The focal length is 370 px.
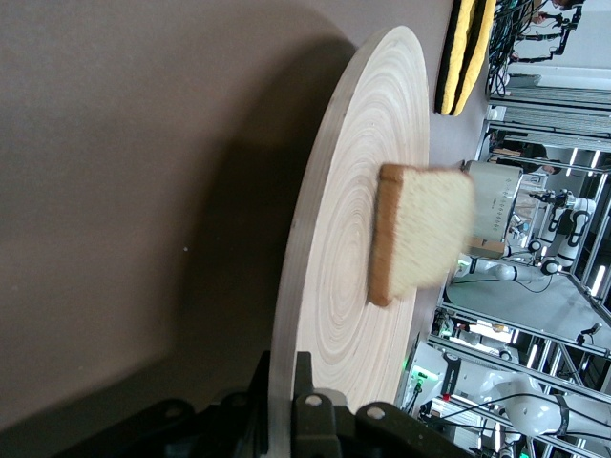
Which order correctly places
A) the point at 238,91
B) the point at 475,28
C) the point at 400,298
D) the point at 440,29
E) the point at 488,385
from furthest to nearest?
the point at 488,385 > the point at 475,28 > the point at 440,29 > the point at 400,298 > the point at 238,91

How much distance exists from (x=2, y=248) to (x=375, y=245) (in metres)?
0.21

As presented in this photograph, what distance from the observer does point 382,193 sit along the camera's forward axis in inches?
9.70

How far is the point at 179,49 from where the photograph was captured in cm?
10.9

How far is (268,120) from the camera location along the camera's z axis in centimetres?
16.3

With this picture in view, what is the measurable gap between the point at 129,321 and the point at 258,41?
0.363ft

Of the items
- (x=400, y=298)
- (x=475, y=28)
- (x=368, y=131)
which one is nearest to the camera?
(x=368, y=131)

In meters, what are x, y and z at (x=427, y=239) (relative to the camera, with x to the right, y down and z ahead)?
(0.093, 0.005, 0.289)

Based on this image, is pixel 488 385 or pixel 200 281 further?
pixel 488 385

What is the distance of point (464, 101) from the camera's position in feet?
1.89

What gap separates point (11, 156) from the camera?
7.8 centimetres

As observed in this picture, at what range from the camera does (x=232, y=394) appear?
12.0 centimetres

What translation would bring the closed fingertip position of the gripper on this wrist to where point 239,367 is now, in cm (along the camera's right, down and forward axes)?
(-2.6, 0.8, 2.8)

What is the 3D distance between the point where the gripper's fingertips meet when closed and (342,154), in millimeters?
107

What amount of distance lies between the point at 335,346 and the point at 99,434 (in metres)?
0.15

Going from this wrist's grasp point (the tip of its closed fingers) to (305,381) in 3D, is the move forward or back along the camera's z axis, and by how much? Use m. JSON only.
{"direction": "back", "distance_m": 0.030}

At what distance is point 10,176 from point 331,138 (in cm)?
9.2

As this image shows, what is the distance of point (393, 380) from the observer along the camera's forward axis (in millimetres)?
342

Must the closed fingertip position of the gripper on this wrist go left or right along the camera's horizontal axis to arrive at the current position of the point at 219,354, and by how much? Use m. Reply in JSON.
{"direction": "left", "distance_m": 0.031}

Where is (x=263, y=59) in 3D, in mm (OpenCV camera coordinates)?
(-18, -69, 146)

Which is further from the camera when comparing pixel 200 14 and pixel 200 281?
pixel 200 281

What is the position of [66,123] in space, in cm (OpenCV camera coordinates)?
(-5.7, -2.6, 8.6)

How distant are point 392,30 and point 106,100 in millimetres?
140

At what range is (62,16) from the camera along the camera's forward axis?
0.264 feet

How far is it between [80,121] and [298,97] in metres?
0.11

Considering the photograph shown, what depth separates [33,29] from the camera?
77 mm

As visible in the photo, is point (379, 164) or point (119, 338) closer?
point (119, 338)
